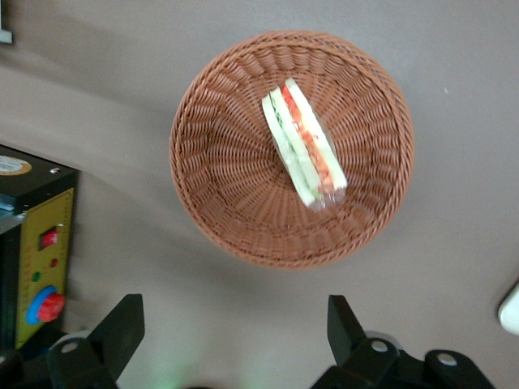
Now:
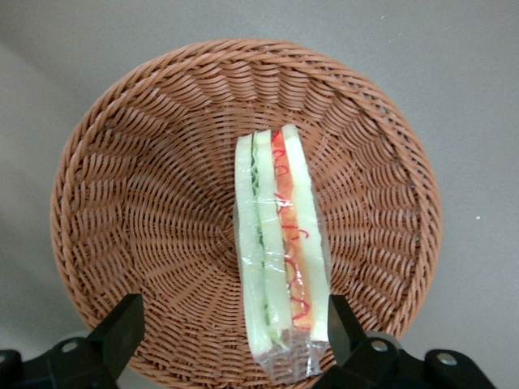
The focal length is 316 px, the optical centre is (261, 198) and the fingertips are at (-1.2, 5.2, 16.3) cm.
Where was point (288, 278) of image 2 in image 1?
[313, 163]
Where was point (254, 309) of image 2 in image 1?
[300, 184]
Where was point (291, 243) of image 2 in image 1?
[309, 144]
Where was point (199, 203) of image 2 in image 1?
[253, 149]
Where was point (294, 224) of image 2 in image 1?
[308, 133]
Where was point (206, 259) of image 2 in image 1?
[269, 184]
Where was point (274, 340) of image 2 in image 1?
[315, 194]
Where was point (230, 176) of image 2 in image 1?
[265, 124]
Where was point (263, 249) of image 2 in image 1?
[295, 153]
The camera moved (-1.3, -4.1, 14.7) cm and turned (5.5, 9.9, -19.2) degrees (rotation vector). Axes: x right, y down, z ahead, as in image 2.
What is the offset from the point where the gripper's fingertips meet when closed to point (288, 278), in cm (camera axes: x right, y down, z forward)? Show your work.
Match in image 1: (313, 163)
Lens distortion: small
With the camera's turn undone = (313, 163) rotated by (-5.5, -9.9, 19.2) degrees = (262, 203)
Parallax in y = 203 - 278 = -75 px
Pixels from centre = 203 - 198 = 5 px
Depth = (focal length * move down - pixels from centre * move ahead) / parallax = (316 * (-4.1) - 5 * 14.7) / (-75) = (-1295.6 - 73.5) / (-75) = -1369.1 / (-75) = 18.3 cm
Right of the camera = (x - centre x) * depth / focal length = (288 - 261) * 18.3 / 316 = 1.6 cm
Down from the camera = (y - centre y) * depth / focal length = (278 - 198) * 18.3 / 316 = 4.6 cm
Offset = (right, down, depth) - fingertips = (1.6, 4.6, 18.3) - (-1.2, 5.2, 16.3) = (2.8, -0.6, 2.0) cm
Would the fingertips close on that exact spot? no
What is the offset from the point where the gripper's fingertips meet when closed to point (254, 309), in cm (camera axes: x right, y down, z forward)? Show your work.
Match in image 1: (300, 184)
Lens distortion: small
With the camera's turn undone = (300, 184) rotated by (-5.5, -9.9, 19.2) degrees = (244, 218)
Parallax in y = 218 - 309 = -91 px
Pixels from centre = 218 - 198 = 20 px
Depth = (focal length * move down - pixels from centre * move ahead) / parallax = (316 * (-4.1) - 20 * 14.7) / (-91) = (-1295.6 - 294) / (-91) = -1589.6 / (-91) = 17.5 cm
Right of the camera = (x - centre x) * depth / focal length = (254 - 261) * 17.5 / 316 = -0.4 cm
Down from the camera = (y - centre y) * depth / focal length = (309 - 198) * 17.5 / 316 = 6.1 cm
Offset = (right, down, depth) - fingertips = (-0.4, 6.1, 17.5) - (-1.2, 5.2, 16.3) = (0.8, 0.9, 1.2) cm
Would the fingertips close on that exact spot? maybe
